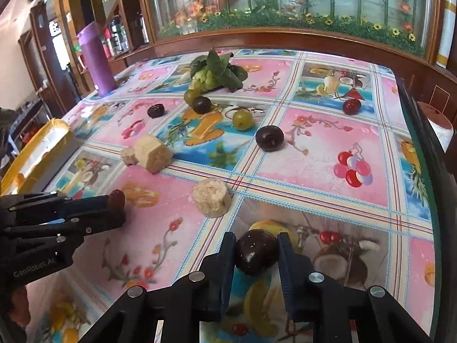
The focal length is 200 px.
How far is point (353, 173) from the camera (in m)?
0.176
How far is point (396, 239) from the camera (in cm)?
13.0
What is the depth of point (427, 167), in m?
0.173
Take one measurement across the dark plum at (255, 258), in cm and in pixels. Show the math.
True size ≈ 2.9 cm
Endpoints: (254, 277), (259, 228)
Size in pixels = √((259 - 254)² + (277 - 228)²) = 49 px
